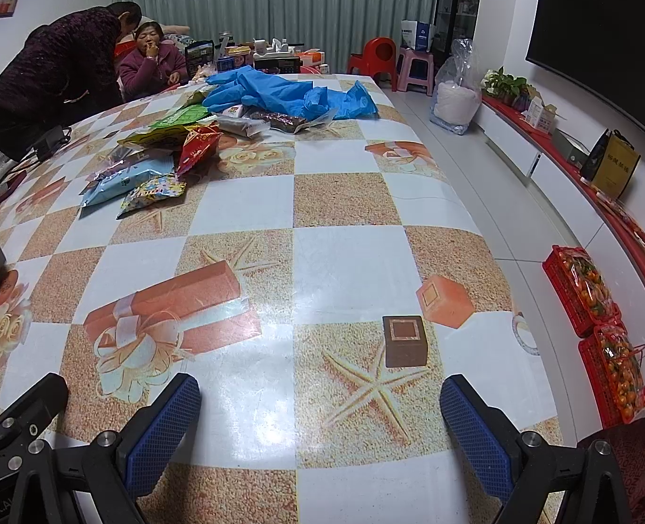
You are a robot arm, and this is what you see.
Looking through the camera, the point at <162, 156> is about 220 millimetres away.
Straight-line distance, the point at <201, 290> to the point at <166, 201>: 96 millimetres.
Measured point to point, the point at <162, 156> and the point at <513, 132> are 1795 millimetres apart.
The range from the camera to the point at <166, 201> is 190 millimetres.
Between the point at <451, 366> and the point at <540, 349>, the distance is 900 millimetres.
